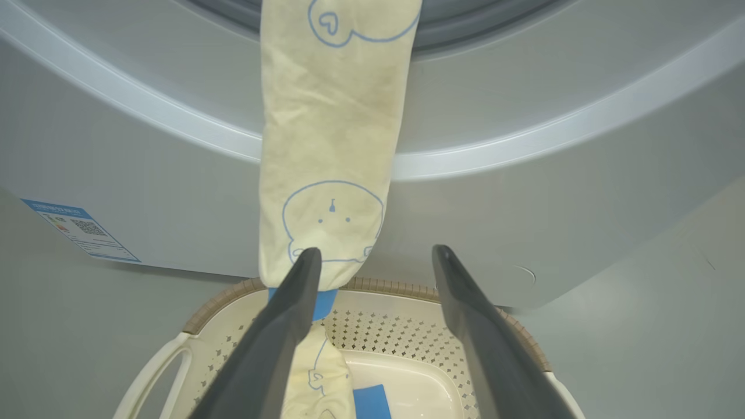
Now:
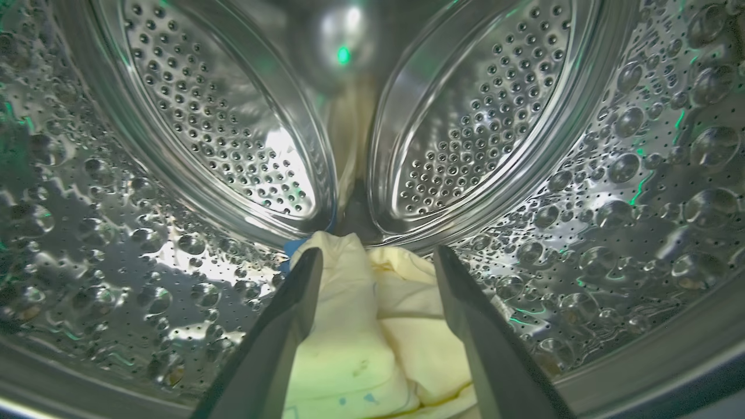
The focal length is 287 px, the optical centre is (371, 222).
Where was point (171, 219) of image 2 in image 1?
out of view
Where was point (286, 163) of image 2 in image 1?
out of view
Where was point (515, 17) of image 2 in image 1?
out of view
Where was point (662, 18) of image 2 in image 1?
out of view
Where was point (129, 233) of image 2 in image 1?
out of view
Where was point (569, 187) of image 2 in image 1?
out of view
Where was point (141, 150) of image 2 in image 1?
out of view
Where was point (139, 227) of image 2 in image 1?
out of view
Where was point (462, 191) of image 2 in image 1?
out of view
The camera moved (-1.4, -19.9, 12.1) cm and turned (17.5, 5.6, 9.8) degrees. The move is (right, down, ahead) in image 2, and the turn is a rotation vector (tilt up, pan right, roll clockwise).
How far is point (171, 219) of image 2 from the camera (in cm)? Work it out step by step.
In image 1: out of view, so can't triangulate
Depth by eye ≈ 30.4 cm
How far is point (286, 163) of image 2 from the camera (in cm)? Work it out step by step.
In image 1: out of view, so can't triangulate
Depth by eye ≈ 34.3 cm
